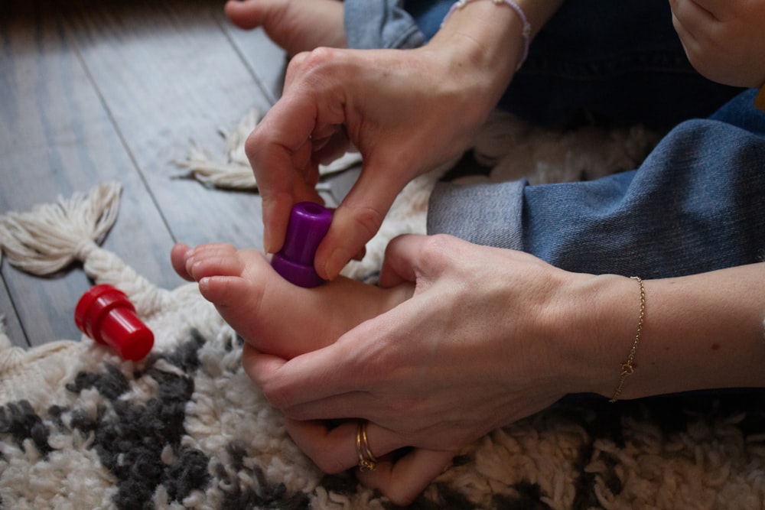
### real length of the gold bracelet at [631, 358]? Roughly is fine. Write numbers in words.
six centimetres

### How far back from the lens is the gold bracelet at [631, 358]? Roughly is fine. Write numbers in words.
forty-eight centimetres

